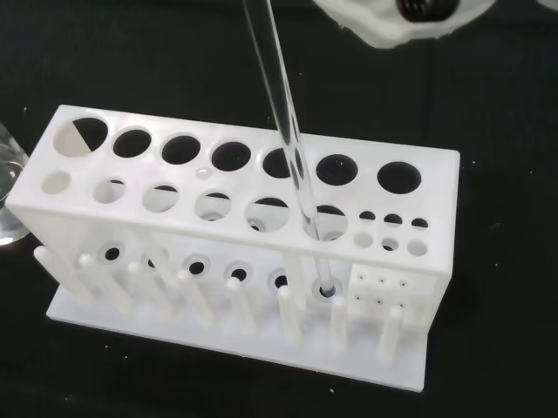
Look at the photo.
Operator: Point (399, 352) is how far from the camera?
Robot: It's 12.0 in away.
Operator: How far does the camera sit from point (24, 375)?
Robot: I'd say 12.7 in.
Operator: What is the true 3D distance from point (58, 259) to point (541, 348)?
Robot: It's about 10.9 in.
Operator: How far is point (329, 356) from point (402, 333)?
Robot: About 1.8 in, straight-line.
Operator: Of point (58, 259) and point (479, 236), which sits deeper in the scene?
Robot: My answer is point (479, 236).
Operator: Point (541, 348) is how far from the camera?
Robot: Point (541, 348) sits about 12.0 in away.
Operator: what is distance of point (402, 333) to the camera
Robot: It's roughly 12.2 in from the lens.
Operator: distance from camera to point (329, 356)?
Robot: I'd estimate 12.1 in.
